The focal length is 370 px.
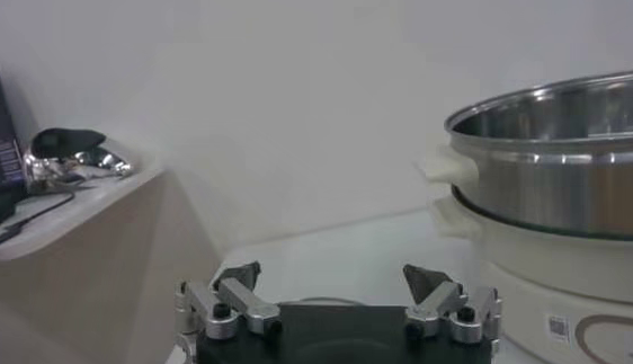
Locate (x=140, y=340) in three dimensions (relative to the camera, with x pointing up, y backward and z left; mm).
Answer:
(-371, -864, 412)

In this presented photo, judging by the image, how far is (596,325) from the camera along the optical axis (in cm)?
28.8

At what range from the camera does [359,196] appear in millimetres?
730

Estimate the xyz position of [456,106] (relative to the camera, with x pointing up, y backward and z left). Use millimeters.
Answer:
(137, -671, -256)

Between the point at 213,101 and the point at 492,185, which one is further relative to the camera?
the point at 213,101

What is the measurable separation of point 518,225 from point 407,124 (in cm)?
41.0

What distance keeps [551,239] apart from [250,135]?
1.772 feet

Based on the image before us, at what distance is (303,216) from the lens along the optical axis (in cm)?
74.8

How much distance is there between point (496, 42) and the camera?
2.083 ft

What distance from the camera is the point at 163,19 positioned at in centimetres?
65.5

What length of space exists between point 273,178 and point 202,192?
0.147m

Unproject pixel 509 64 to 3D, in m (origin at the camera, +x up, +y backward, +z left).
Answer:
(0.206, -0.643, -0.340)

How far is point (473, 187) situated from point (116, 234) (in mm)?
726

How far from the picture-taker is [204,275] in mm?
800

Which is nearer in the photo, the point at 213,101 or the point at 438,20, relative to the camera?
the point at 438,20

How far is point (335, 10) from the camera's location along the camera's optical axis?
63.7 centimetres

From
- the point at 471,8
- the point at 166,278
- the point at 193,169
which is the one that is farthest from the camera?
the point at 166,278

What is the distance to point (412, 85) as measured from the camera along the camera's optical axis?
26.14 inches

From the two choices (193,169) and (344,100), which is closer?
(344,100)

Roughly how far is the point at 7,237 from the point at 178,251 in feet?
1.233

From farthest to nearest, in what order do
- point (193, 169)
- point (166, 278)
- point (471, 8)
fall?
point (166, 278) → point (193, 169) → point (471, 8)

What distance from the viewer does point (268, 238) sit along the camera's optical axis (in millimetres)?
766

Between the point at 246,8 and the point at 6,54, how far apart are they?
459 mm
